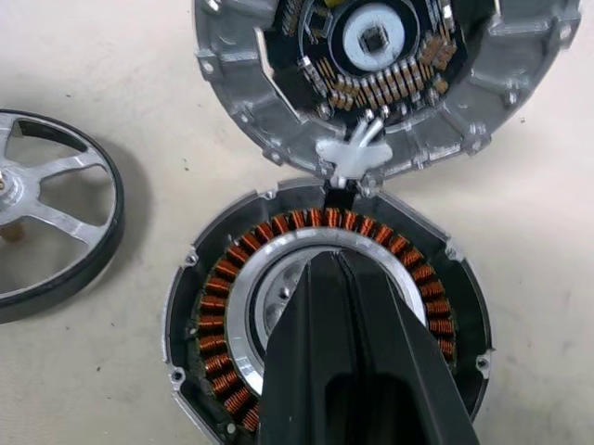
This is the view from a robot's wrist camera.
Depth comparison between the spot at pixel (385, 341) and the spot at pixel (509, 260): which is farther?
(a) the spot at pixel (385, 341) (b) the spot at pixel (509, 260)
(b) the spot at pixel (509, 260)
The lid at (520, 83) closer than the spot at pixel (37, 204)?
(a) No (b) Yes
(b) Yes
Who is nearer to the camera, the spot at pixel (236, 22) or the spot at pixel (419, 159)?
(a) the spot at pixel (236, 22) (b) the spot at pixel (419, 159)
(a) the spot at pixel (236, 22)
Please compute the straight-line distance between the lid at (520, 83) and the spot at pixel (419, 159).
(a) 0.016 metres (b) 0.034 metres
(b) 0.034 metres
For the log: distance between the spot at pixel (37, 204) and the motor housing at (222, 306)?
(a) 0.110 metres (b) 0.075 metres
(b) 0.075 metres
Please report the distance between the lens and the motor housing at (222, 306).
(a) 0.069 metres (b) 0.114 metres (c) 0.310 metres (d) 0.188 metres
(b) 0.114 metres
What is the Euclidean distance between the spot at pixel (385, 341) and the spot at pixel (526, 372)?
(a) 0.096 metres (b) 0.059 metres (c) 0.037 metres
(a) 0.096 metres
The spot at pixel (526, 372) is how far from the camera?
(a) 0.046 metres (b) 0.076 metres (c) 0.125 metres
(c) 0.125 metres
